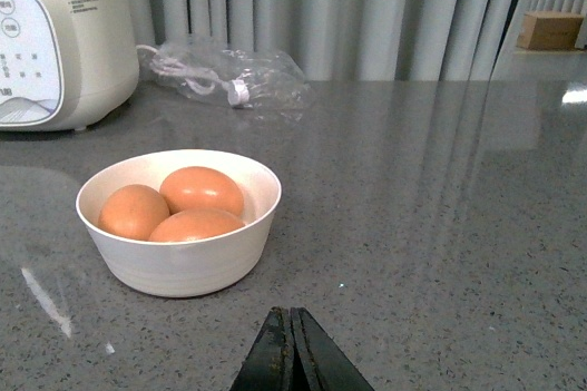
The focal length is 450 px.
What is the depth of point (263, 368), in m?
0.077
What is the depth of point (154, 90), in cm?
63.0
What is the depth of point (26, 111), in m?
0.429
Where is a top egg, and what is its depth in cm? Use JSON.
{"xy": [192, 187], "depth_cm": 28.0}
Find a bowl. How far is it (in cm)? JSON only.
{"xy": [204, 265], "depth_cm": 22.5}
